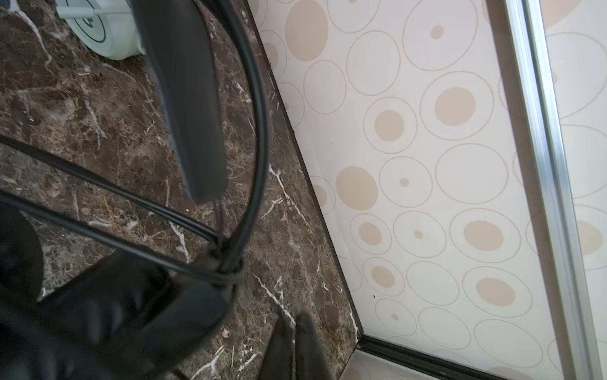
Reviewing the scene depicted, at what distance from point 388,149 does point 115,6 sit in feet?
1.529

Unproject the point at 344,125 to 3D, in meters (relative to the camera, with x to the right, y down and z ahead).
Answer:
(0.089, -0.130, 0.555)

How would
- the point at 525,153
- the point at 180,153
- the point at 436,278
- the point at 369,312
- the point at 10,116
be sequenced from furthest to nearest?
the point at 369,312 > the point at 436,278 > the point at 525,153 > the point at 10,116 > the point at 180,153

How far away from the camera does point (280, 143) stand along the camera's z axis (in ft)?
1.851

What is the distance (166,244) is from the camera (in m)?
0.372

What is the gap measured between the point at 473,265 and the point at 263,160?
551mm

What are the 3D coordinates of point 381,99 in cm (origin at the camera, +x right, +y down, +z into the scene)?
(14.8, -16.2, 48.9)

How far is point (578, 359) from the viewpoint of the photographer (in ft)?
1.426

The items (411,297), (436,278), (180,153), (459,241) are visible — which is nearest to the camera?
(180,153)

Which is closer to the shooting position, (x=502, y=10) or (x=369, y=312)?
(x=502, y=10)

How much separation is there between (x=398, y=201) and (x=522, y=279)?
235 millimetres

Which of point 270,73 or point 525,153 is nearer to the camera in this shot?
point 525,153

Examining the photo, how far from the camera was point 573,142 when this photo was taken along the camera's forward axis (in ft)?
1.184

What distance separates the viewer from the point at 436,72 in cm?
42.1

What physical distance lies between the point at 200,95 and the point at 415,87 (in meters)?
0.440

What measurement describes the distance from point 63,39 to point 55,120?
0.099 meters

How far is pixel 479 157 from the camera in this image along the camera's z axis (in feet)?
1.424

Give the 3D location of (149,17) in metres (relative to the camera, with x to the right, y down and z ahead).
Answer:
(-0.049, -0.052, 0.079)

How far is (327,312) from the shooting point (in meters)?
0.623

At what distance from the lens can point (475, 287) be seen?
0.525 meters

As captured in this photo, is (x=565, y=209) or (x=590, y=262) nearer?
(x=565, y=209)

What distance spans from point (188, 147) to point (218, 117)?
0.087 feet

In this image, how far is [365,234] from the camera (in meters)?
0.634
